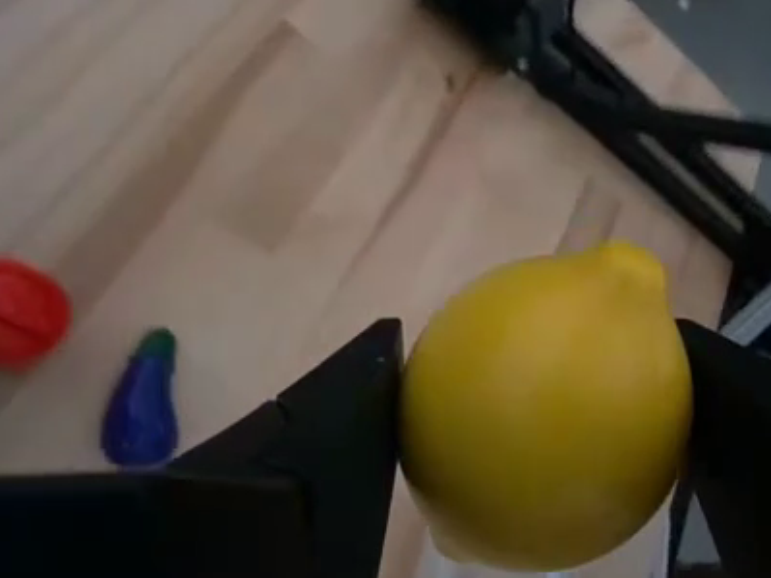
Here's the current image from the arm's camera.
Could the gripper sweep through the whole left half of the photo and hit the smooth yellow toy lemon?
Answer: No
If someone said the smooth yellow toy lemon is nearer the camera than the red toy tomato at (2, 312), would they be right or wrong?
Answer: Right
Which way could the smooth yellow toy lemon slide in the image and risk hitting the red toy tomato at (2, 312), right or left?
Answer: Left
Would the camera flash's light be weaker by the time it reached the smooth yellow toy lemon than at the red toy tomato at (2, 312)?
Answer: No
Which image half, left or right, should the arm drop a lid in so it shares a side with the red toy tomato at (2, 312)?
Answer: Left
